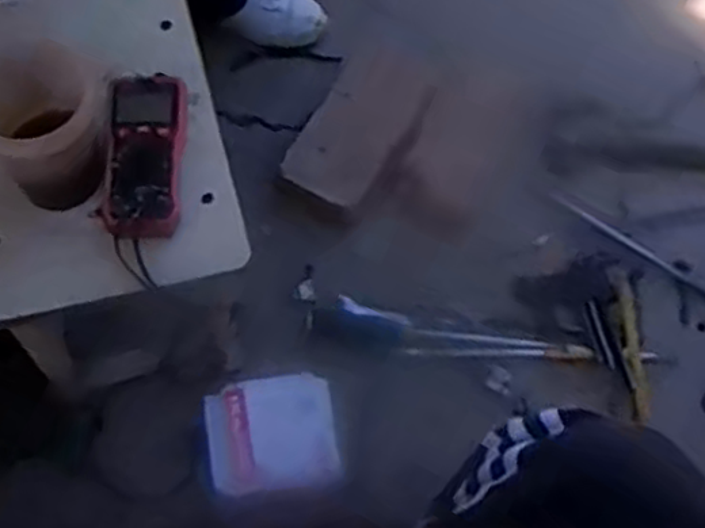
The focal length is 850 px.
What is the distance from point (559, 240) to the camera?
1.075 meters

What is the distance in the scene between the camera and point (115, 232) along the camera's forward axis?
649 millimetres

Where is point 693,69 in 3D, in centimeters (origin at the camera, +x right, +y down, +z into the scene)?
(43.4, -26.2, 122.7)

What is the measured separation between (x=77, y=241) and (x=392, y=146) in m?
0.508

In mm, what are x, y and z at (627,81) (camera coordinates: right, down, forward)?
(339, -238, 1177)

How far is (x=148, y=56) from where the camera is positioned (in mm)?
758

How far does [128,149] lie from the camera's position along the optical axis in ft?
2.181

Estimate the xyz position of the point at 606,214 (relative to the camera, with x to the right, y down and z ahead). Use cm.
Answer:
(28.8, -6.2, 109.1)

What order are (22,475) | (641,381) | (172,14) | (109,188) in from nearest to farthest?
(109,188), (172,14), (22,475), (641,381)

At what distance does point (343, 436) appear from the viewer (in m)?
0.979

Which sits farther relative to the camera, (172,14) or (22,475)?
(22,475)

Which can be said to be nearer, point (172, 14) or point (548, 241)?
point (172, 14)

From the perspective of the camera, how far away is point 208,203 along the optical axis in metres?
0.704

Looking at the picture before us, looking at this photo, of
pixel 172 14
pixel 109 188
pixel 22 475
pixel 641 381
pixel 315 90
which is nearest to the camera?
pixel 109 188

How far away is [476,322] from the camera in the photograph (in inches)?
40.80

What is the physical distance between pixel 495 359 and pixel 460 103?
317mm

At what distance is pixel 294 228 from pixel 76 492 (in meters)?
0.410

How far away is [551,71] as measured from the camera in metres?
1.160

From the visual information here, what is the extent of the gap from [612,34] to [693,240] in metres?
0.325

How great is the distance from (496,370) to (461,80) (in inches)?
14.37

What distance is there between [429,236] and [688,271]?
296 millimetres

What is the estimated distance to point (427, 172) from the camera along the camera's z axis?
108.2 cm

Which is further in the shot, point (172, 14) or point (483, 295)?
point (483, 295)
